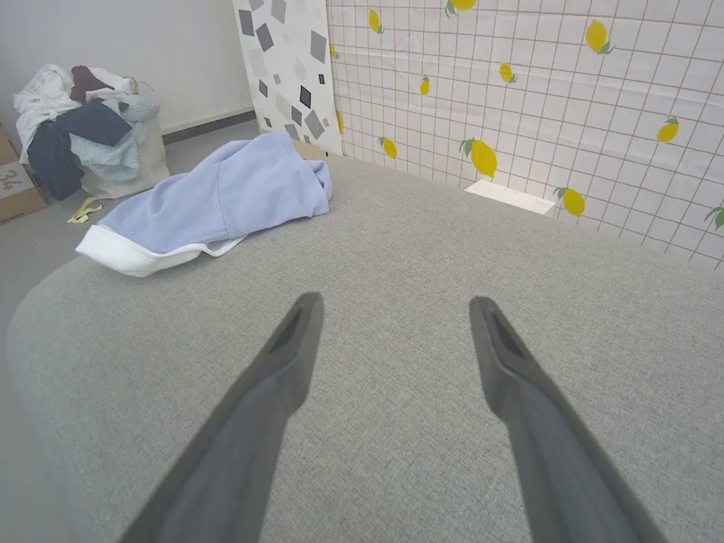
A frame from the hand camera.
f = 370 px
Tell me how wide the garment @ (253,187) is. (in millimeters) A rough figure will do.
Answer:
98
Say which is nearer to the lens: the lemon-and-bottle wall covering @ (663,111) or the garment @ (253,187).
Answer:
garment
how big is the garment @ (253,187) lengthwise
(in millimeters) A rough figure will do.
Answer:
281
